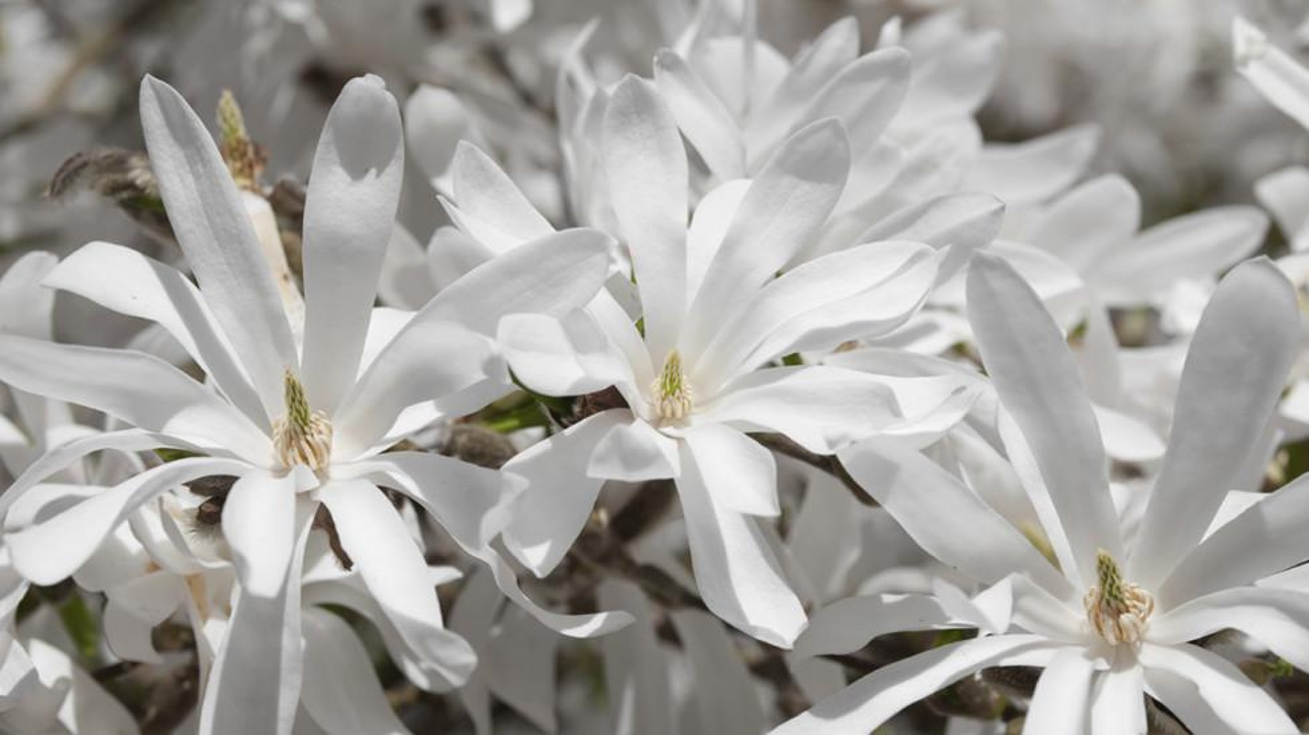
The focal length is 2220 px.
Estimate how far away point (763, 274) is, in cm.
34.6
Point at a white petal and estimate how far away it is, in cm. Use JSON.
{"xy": [347, 233], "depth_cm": 33.4}
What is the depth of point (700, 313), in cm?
34.8
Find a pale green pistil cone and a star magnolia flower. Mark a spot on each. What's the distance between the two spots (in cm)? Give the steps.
Pale green pistil cone: at (1117, 604), depth ≈ 32.9 cm
Star magnolia flower: at (712, 353), depth ≈ 34.7 cm
Gap in the image plane ≈ 7.0 cm
Depth gap = 34.7 - 32.9 = 1.8 cm
Total distance = √(gap in the image plane² + depth gap²) = √(7.0² + 1.8²) = 7.2 cm
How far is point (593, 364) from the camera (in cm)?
32.0
